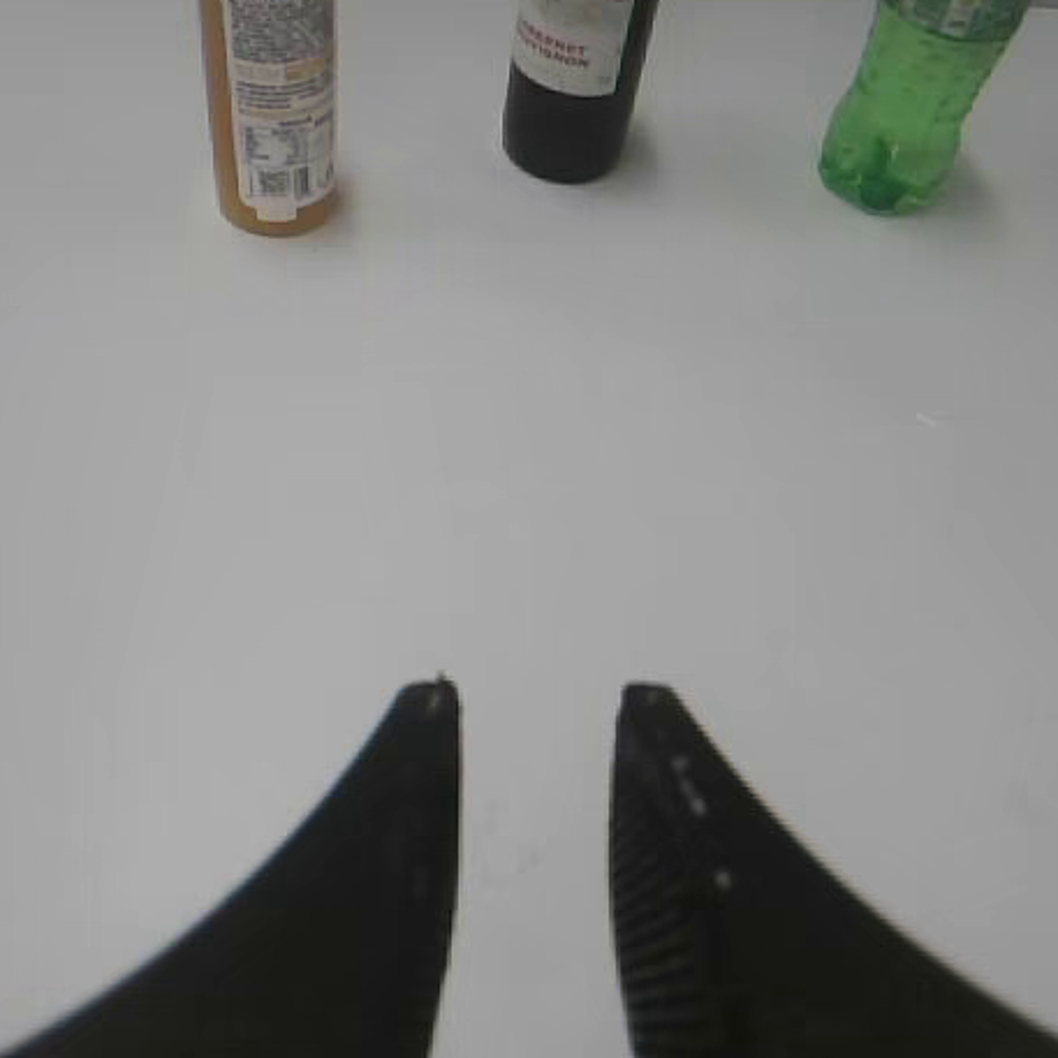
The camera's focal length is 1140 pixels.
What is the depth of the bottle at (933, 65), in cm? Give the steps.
Real size ≈ 5.2 cm
Edge pixels: (871, 35), (980, 88)
Size in the image = √((980 − 871)² + (88 − 35)²) = 121 px
Depth = focal length × real size ÷ size in the image = 1140 × 5.2 ÷ 121 = 49.0 cm
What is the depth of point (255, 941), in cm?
7.3
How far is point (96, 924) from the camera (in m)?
0.298
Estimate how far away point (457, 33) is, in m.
0.597
